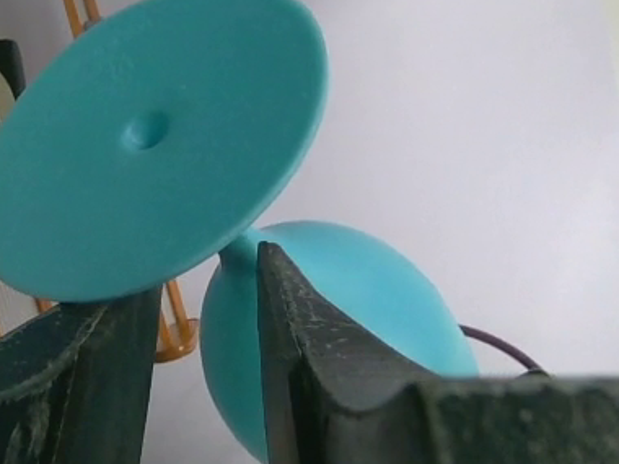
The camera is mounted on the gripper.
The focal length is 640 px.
[request] Is the separation between point (553, 65) and the camera under 40 centimeters?
[reply] no
[request] At what distance from the camera does point (502, 302) appear (cm)? Leave out the unit.
[reply] 83.1
[request] depth from camera for point (479, 181)
(Unit: cm) Leave out the unit.
[reply] 80.6
[request] Would you say point (108, 288) is behind point (492, 105), depth-wise, from the camera's view?
[reply] no
[request] please estimate depth for point (79, 204)
(Unit: cm) Leave out the unit.
[reply] 10.8
[request] the camera and point (13, 305) less than 98 centimeters apart?
[reply] yes
[request] Measure point (79, 204) to point (108, 288), straight line. (Unit: cm) Leave out the unit.
[reply] 1.9
